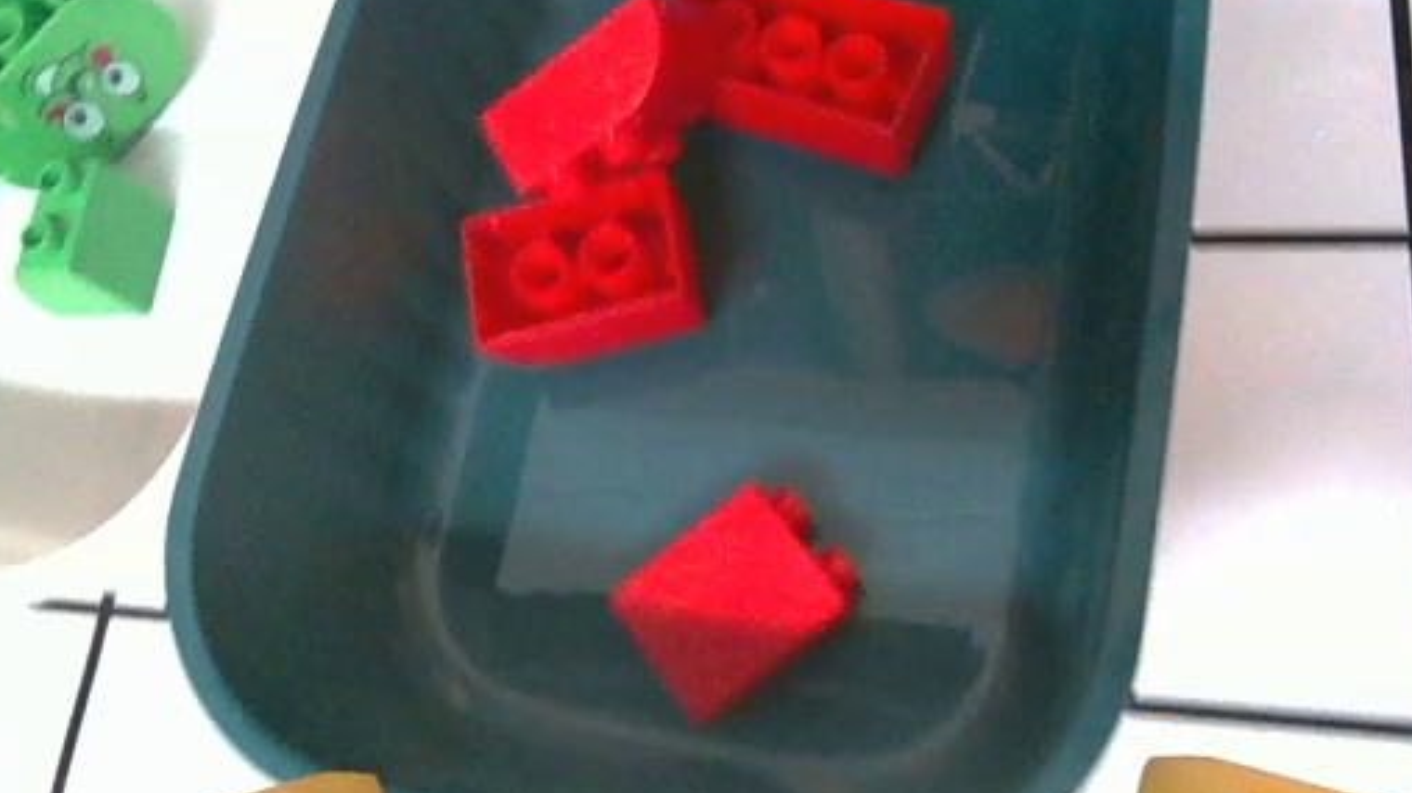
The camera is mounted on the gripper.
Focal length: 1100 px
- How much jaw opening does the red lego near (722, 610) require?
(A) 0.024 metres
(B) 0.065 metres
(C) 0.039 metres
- C
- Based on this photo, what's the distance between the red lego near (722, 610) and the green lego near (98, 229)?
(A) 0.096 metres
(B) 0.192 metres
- B
